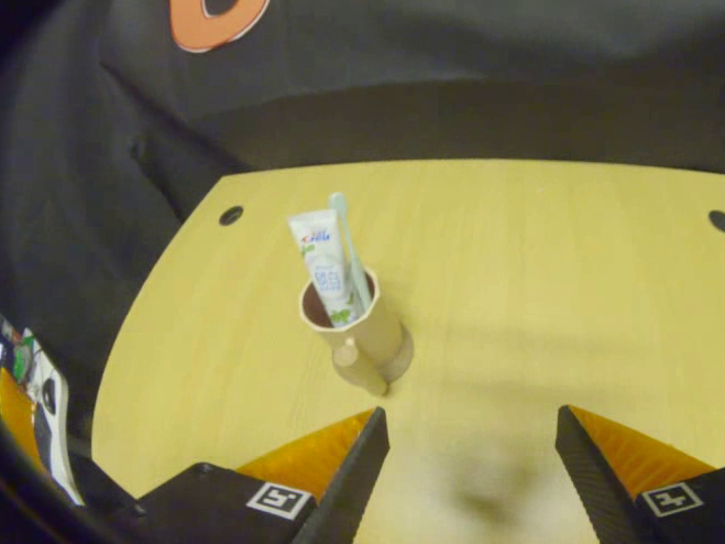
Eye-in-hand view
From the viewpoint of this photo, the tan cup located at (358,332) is 0.30 m away.
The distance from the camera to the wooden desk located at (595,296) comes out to 0.35 m.
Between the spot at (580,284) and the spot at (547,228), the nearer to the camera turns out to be the spot at (580,284).
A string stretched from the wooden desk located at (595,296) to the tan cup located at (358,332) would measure 0.28 m.
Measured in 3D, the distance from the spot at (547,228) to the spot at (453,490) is 0.40 m.
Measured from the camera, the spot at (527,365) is 0.34 m away.
